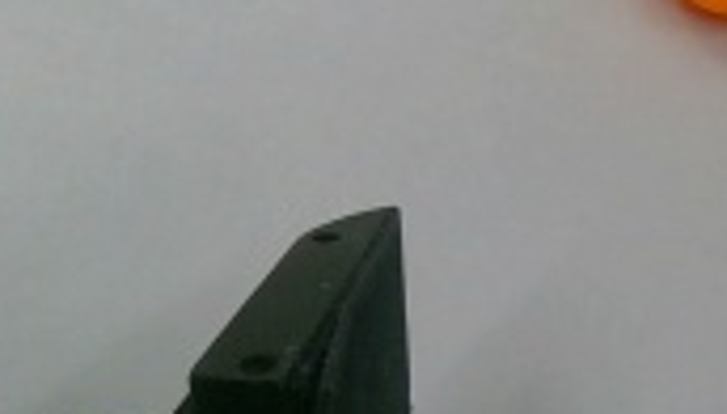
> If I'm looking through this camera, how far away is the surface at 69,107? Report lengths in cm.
18.4
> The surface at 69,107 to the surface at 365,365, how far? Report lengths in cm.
11.4
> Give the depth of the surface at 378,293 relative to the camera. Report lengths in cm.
9.4
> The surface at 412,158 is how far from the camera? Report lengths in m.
0.185
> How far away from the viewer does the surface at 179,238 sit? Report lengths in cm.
16.7
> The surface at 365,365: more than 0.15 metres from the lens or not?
no
